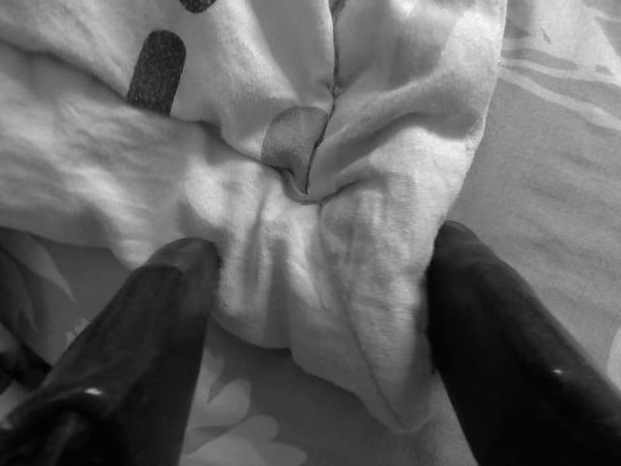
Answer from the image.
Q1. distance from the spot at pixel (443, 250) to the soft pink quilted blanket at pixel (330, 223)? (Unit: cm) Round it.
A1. Roughly 3 cm in a straight line.

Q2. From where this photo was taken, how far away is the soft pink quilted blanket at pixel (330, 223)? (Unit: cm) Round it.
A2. The depth is 9 cm.

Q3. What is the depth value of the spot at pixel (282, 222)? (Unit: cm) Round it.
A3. Approximately 9 cm.

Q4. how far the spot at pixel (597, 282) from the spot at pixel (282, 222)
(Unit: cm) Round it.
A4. It's about 8 cm.

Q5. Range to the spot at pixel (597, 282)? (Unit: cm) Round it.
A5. 9 cm, roughly.

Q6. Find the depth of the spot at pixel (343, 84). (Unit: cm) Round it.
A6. Depth: 9 cm.

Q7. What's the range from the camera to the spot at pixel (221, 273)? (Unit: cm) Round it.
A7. Close to 9 cm.

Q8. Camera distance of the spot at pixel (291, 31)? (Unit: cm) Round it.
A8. It's 9 cm away.

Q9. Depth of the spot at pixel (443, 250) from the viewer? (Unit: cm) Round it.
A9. Around 9 cm.

